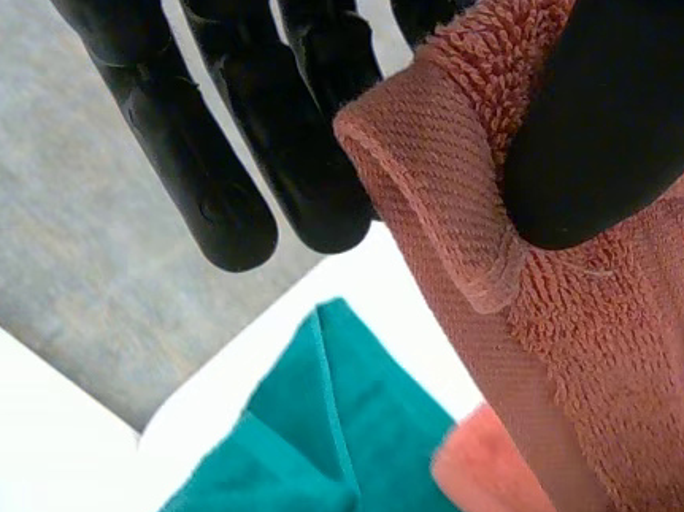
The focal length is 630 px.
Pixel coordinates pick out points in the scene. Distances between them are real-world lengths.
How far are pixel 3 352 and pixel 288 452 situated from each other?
390 millimetres

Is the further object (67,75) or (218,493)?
(67,75)

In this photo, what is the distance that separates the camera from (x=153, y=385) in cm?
72.6

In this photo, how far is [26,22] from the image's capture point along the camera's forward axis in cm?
60.8

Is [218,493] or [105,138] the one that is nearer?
[218,493]

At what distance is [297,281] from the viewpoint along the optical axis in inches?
28.59

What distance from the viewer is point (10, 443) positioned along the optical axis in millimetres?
551

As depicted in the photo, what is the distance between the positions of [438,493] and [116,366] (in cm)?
49.6

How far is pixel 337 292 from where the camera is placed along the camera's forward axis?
622 mm

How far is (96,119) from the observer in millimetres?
640

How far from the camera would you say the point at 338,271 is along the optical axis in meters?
0.662

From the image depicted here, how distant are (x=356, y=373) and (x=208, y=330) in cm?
32.0

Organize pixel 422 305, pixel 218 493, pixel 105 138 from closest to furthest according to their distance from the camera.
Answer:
pixel 218 493 → pixel 422 305 → pixel 105 138

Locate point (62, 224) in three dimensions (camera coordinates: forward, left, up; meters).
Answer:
(0.660, 0.281, 0.032)

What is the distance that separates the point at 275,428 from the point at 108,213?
0.331m

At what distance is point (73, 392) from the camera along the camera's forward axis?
2.216 feet

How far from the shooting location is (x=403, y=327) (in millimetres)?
476

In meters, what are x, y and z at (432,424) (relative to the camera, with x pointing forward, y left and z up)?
(0.354, -0.052, -0.097)

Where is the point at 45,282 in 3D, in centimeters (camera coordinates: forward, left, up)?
(67.3, 30.4, -2.8)

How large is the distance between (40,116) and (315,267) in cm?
31.3

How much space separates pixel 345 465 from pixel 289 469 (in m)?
0.033

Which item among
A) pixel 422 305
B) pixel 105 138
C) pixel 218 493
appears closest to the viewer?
pixel 218 493

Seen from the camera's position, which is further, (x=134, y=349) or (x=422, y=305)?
(x=134, y=349)
